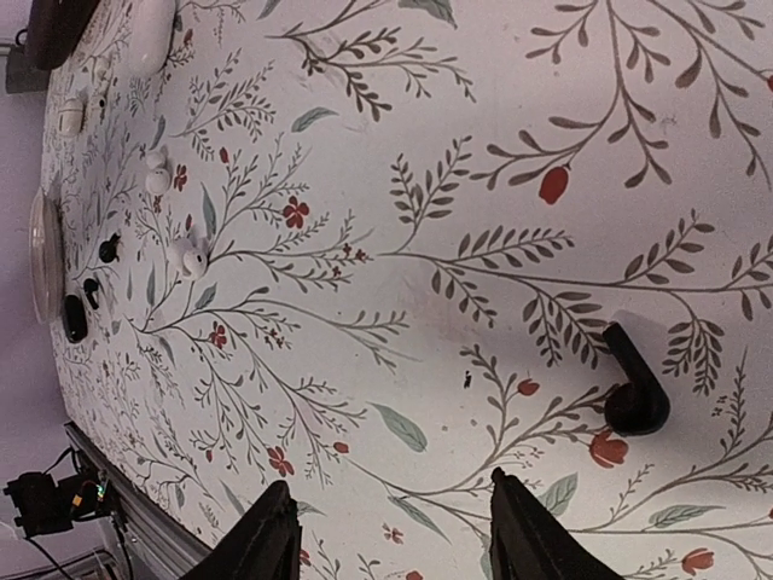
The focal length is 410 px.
[request] Give me the fingertip distance to the black earbud @ (637, 407). Use millimeters.
[reply] 67 millimeters.
